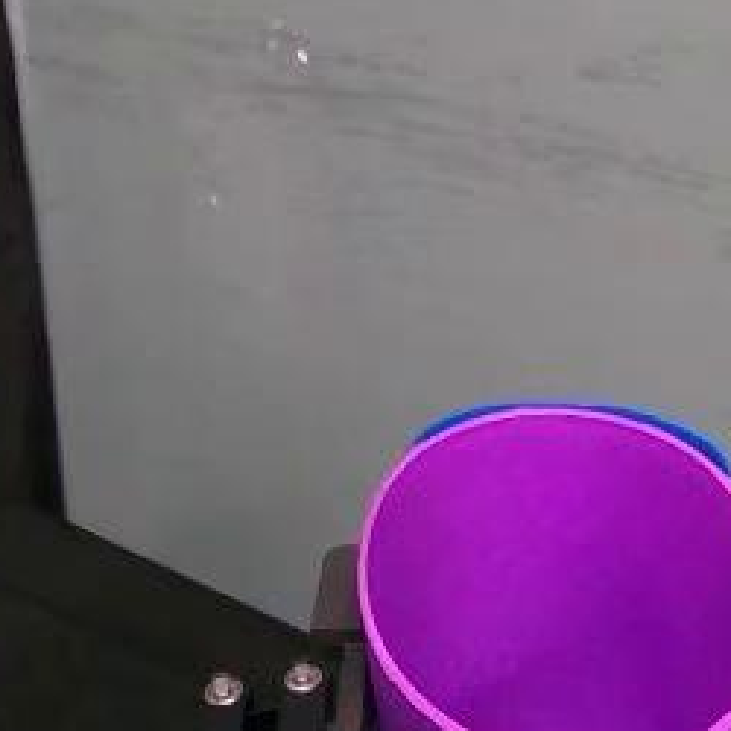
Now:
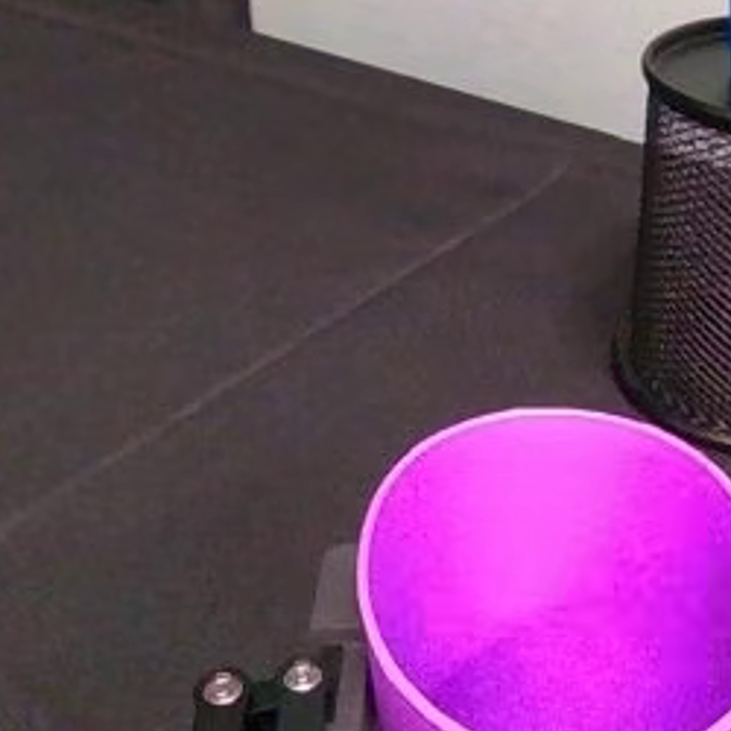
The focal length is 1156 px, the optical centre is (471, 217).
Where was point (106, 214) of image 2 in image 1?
out of view
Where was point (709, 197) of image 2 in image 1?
out of view
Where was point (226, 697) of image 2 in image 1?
on the gripper
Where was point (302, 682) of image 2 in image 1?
on the gripper
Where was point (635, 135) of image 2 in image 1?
hidden
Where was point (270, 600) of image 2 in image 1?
out of view
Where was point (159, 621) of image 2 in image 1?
out of view
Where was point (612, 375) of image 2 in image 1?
out of view
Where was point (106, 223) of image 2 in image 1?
out of view
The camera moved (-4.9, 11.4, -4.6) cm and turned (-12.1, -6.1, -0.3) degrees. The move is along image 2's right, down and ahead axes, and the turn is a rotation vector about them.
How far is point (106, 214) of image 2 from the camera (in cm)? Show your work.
Match in image 1: out of view, so can't triangulate
Depth by eye: about 44.4 cm
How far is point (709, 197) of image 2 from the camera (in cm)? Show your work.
Match in image 1: out of view, so can't triangulate
Depth by eye: about 29.4 cm
